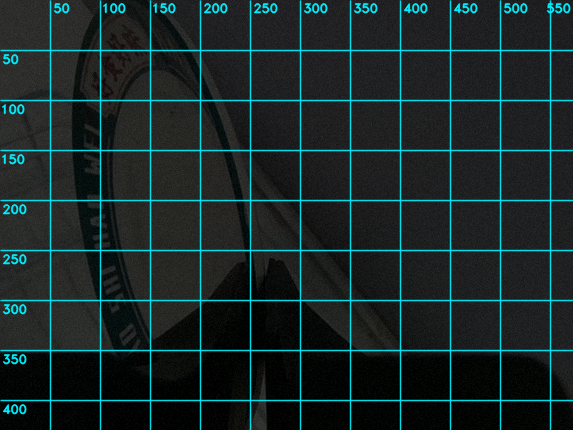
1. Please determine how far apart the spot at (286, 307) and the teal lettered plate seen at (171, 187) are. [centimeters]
13.1 cm.
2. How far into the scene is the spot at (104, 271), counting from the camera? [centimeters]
25.8 cm.
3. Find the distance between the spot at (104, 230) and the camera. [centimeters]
25.5 cm.
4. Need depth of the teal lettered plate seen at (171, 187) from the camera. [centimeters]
21.6 cm.
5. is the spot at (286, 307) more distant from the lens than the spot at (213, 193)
Nope.
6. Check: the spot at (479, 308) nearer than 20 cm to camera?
Nope.
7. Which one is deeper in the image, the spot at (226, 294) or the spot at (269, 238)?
The spot at (269, 238).
